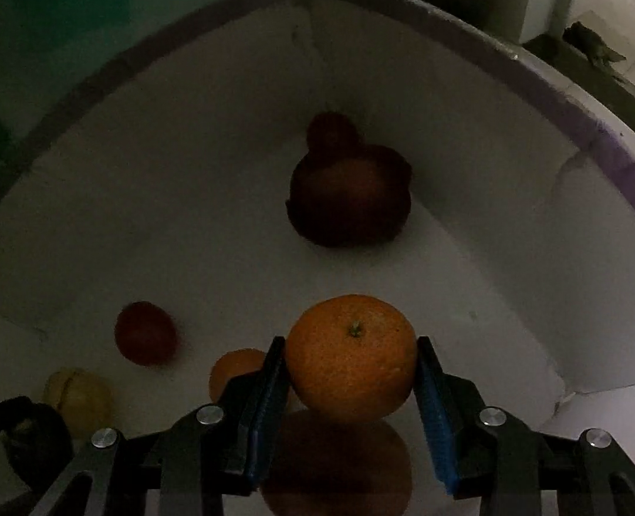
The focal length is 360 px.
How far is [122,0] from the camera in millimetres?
113

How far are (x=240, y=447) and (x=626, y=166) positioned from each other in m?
0.133

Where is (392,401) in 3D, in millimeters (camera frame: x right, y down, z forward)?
(21, 42, 99)

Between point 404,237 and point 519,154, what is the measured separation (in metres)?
0.091

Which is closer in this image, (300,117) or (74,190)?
(74,190)

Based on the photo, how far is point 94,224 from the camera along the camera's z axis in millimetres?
202

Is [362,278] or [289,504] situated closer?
[289,504]

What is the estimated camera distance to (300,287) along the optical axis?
20.2 cm

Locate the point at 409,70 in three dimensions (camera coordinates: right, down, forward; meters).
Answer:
(0.040, -0.085, 0.145)

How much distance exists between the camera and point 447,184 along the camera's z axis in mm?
175

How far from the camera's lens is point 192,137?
201 millimetres

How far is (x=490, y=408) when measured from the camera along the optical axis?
3.01 inches

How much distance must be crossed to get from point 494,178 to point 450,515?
16.5 centimetres

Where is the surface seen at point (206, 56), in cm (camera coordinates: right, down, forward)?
(-6.1, -10.6, 16.4)

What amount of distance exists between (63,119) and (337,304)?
168mm

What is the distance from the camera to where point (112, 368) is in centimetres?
20.4

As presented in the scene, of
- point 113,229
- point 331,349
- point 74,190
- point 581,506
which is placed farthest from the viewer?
point 113,229

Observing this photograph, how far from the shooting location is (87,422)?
0.560ft

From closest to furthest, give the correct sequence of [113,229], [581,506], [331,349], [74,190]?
[581,506] → [331,349] → [74,190] → [113,229]

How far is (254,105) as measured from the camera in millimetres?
206

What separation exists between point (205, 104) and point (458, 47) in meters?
0.139

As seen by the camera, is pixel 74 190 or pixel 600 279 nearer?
pixel 600 279

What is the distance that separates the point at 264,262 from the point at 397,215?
0.272ft
